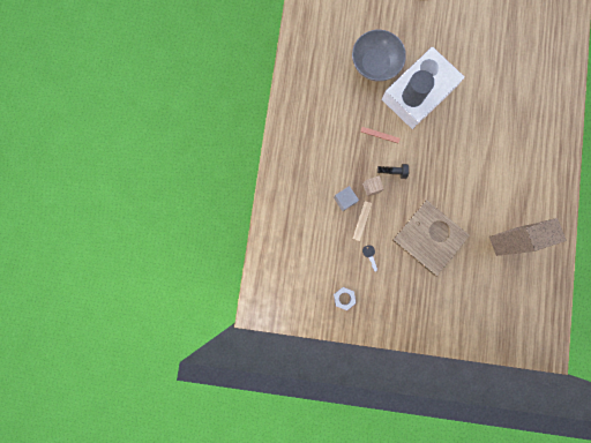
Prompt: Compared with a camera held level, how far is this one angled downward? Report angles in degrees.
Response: 83 deg

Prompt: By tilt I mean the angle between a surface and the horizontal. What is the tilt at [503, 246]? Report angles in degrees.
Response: 90 deg

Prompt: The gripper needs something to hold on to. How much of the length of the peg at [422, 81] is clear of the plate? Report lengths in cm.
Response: 6.9 centimeters

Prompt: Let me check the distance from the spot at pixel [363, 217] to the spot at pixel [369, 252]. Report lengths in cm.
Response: 7.1 centimeters

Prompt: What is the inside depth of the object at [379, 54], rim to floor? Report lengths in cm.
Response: 3.3 centimeters

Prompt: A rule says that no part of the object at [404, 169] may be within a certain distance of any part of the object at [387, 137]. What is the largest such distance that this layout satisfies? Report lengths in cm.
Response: 4.7 centimeters

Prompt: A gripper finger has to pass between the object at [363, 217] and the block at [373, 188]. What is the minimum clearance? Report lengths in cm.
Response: 1.0 centimeters

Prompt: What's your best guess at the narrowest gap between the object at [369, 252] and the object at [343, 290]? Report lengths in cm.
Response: 5.9 centimeters

